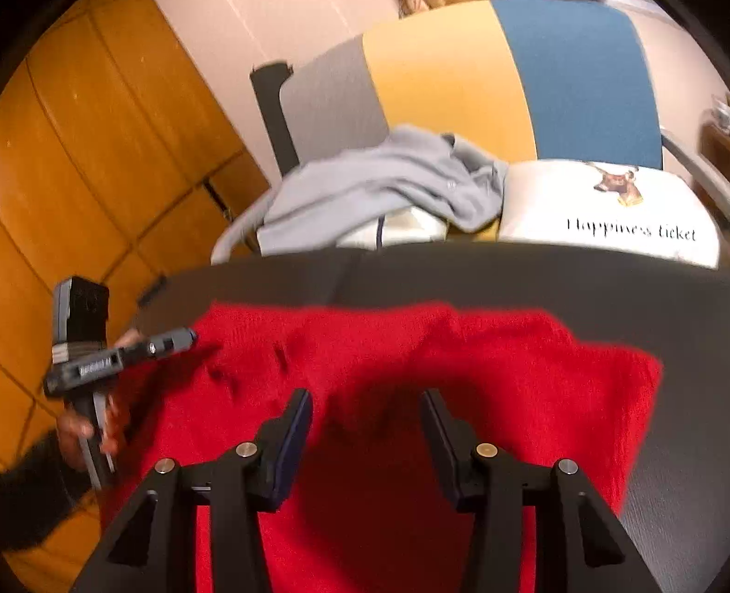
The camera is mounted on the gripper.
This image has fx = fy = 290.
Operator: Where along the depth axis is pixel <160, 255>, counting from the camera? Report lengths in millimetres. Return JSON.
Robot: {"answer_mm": 952}
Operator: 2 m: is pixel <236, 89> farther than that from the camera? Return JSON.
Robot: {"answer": false}
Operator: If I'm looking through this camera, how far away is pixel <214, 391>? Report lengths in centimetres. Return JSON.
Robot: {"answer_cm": 20.3}
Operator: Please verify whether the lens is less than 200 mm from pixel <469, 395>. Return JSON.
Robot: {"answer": true}
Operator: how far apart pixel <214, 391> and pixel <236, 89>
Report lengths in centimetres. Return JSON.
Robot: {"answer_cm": 136.5}
